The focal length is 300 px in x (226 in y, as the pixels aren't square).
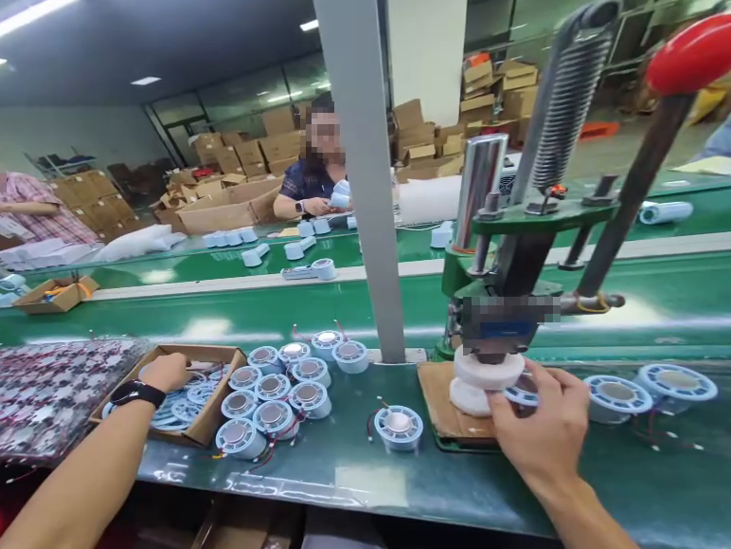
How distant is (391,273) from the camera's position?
36.3 cm

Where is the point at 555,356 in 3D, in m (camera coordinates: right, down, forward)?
(0.287, 0.173, 0.517)

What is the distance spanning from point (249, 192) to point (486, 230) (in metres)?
1.848

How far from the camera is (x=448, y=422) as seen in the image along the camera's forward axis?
0.378m

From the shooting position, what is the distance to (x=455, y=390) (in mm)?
403

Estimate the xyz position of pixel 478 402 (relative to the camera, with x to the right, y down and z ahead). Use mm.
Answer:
(139, 213, 388)

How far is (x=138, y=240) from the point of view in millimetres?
1267

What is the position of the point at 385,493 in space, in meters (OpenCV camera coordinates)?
(0.025, 0.343, 0.329)

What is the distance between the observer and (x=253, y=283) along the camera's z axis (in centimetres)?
86.0

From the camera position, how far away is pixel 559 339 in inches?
22.18

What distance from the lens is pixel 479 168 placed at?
289 mm

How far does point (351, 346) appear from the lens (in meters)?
0.484

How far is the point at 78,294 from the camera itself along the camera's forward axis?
2.893ft
